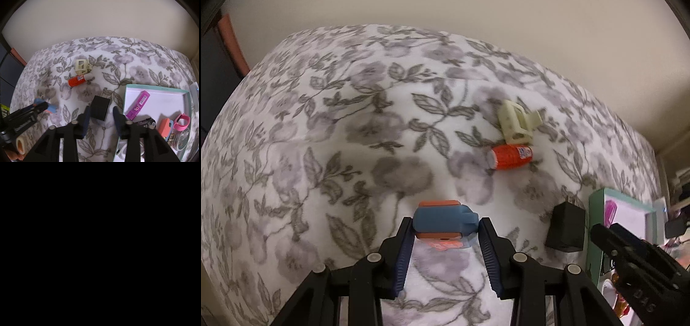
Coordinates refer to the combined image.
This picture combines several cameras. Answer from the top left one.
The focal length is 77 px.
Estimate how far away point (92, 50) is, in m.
0.276
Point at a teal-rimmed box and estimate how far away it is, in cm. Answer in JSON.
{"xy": [156, 88], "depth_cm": 15.2}
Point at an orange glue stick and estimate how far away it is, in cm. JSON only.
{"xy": [79, 79], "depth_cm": 21.1}
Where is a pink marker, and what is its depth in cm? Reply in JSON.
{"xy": [138, 103], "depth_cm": 16.0}
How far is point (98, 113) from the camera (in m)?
0.151
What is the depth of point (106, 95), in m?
0.196
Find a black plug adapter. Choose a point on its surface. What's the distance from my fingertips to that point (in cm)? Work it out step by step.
Where the fingertips would meet: pixel (101, 108), depth: about 12.9 cm
Black plug adapter: pixel (100, 109), depth: about 15.4 cm
Forward = object depth - fingertip depth = 15.4 - 12.9 = 2.5 cm
Right of the fingertips: about -0.2 cm
Down from the fingertips: about 0.9 cm
Straight-line distance = sqrt(forward^2 + right^2 + down^2) = sqrt(2.5^2 + (-0.2)^2 + 0.9^2) = 2.7 cm
